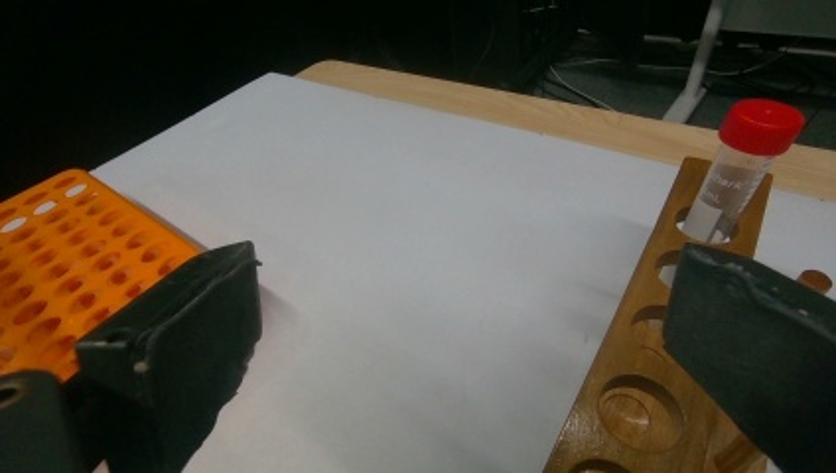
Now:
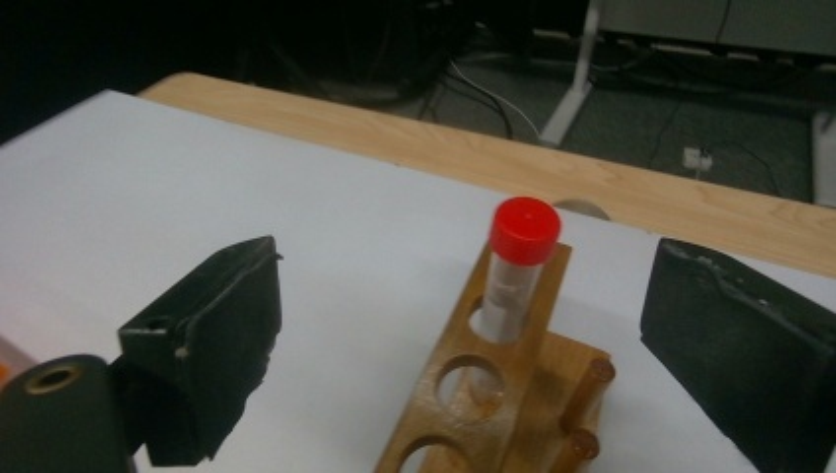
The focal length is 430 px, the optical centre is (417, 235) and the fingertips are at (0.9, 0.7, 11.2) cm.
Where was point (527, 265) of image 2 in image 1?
[762, 155]
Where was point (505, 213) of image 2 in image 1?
[744, 109]
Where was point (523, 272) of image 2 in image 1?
[750, 168]
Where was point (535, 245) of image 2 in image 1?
[778, 133]
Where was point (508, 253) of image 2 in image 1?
[744, 142]
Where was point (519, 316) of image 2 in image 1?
[730, 223]
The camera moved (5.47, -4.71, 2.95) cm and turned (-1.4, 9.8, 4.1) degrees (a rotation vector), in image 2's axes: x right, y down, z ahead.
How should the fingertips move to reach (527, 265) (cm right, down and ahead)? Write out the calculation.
Match in image 1: (762, 155)
Lens distortion: small
Corrected for the turn = (762, 155) rotated by (1.4, -9.8, -4.1) degrees = (650, 134)
Parallax in y = 134 − 265 = -131 px
Pixels from centre = 134 − 235 = -101 px
Depth = (focal length × move down − pixels from centre × move ahead) / parallax = (430 × (-4.71) − (-101) × 2.95) / (-131) = (-2025.3 − (-297.95)) / (-131) = -1727.35 / (-131) = 13.2 cm
Right of the camera = (x − centre x) × depth / focal length = (527 − 417) × 13.2 / 430 = 3.4 cm
Down from the camera = (y − centre y) × depth / focal length = (265 − 235) × 13.2 / 430 = 0.9 cm
From the fingertips = (right, down, depth) − fingertips = (3.4, 0.9, 13.2) − (0.9, 0.7, 11.2) = (2.5, 0.2, 2.0) cm
Would the fingertips close on that exact spot? no
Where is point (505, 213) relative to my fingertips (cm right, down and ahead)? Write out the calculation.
Match in image 1: (744, 109)
Lens distortion: small
Corrected for the turn = (744, 109) rotated by (1.4, -9.8, -4.1) degrees = (633, 93)
Parallax in x = 633 − 505 = 128 px
Pixels from centre = 633 − 417 = 216 px
Depth = (focal length × move right − pixels from centre × move ahead) / parallax = (430 × 5.47 − 216 × 2.95) / 128 = (2352.1 − 637.2) / 128 = 1714.9 / 128 = 13.4 cm
Right of the camera = (x − centre x) × depth / focal length = (505 − 417) × 13.4 / 430 = 2.7 cm
Down from the camera = (y − centre y) × depth / focal length = (213 − 235) × 13.4 / 430 = -0.7 cm
From the fingertips = (right, down, depth) − fingertips = (2.7, -0.7, 13.4) − (0.9, 0.7, 11.2) = (1.8, -1.4, 2.2) cm
Would the fingertips close on that exact spot? no
